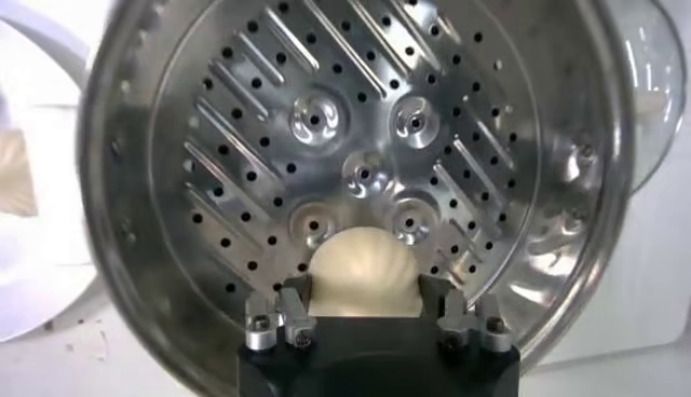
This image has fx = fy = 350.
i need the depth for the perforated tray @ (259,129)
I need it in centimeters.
Approx. 22.7 centimeters.

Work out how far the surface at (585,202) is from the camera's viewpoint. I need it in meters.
Approx. 0.232 meters.

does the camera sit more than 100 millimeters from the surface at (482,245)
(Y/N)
Y.

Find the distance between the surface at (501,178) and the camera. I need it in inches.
Approx. 10.4 inches.

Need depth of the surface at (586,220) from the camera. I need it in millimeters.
Approx. 230 millimeters.

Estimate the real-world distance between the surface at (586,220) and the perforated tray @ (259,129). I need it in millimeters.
Approx. 221 millimeters.

